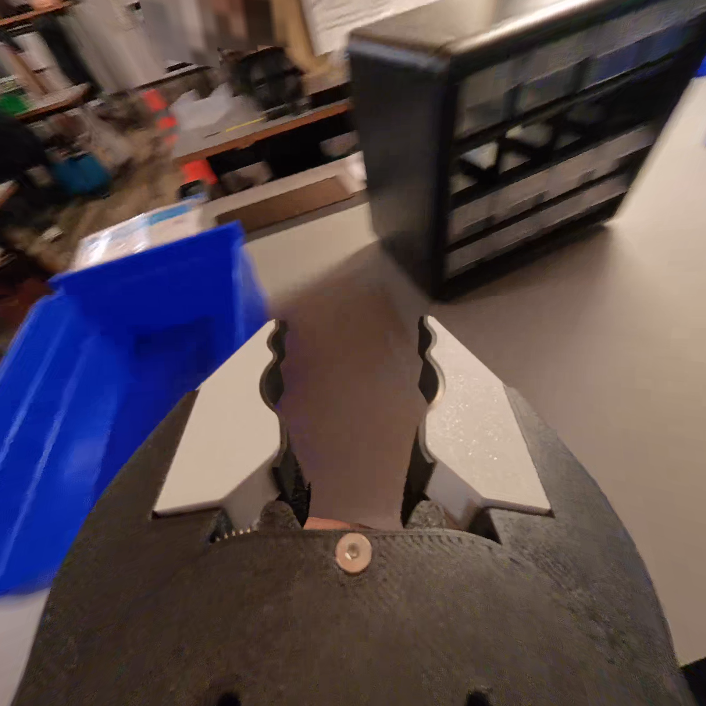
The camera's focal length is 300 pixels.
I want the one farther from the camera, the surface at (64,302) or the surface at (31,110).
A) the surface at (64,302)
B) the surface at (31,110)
B
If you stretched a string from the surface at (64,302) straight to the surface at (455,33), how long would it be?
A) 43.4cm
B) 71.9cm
A
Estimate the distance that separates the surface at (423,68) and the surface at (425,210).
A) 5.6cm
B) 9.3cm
B
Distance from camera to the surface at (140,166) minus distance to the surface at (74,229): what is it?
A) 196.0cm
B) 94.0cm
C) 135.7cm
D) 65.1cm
D
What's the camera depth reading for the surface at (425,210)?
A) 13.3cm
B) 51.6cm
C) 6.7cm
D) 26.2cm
D
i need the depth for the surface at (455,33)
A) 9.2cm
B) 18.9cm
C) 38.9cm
B
